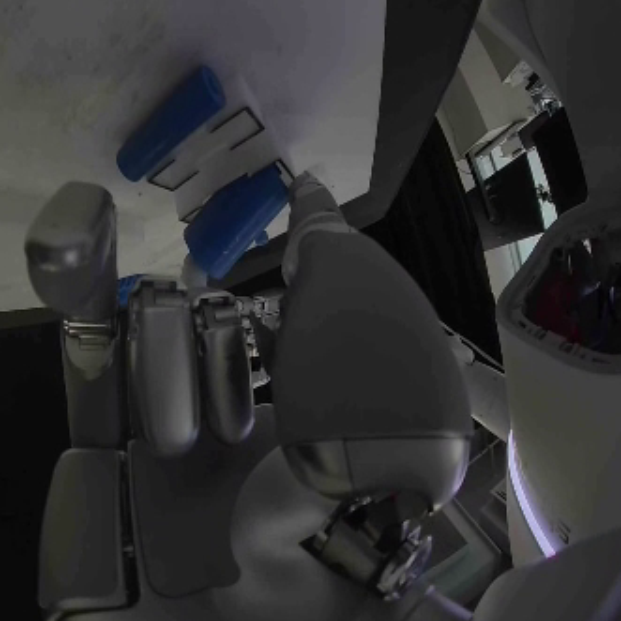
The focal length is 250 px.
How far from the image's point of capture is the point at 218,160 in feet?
0.342

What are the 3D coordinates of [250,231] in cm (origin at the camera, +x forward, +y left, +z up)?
(12.4, 3.0, 3.2)

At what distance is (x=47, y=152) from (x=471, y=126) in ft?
5.194

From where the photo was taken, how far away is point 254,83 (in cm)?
8.5

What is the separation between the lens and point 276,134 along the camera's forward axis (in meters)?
0.125

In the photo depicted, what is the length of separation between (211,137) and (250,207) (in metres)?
0.035

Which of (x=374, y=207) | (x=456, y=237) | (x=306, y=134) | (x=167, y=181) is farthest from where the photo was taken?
(x=456, y=237)

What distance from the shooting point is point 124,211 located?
123 mm

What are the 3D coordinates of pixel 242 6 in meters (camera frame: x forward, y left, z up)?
(0.051, 0.017, 0.074)

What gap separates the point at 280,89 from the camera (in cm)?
9.4

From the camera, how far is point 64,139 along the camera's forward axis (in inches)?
2.17

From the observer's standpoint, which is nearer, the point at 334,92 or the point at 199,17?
the point at 199,17

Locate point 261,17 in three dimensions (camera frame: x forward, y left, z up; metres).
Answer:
(0.058, 0.012, 0.076)

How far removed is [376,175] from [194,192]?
23.8 centimetres

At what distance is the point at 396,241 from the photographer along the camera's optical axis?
1400mm

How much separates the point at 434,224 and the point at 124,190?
1502mm

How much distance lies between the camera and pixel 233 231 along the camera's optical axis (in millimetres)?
120

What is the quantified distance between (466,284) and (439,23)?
1498 mm

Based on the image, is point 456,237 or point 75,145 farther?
point 456,237

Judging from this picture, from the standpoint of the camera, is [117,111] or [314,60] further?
[314,60]

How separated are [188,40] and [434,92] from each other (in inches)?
7.15

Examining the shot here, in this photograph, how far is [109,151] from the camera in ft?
0.249

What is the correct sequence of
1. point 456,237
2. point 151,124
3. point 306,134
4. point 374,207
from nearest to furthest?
point 151,124, point 306,134, point 374,207, point 456,237
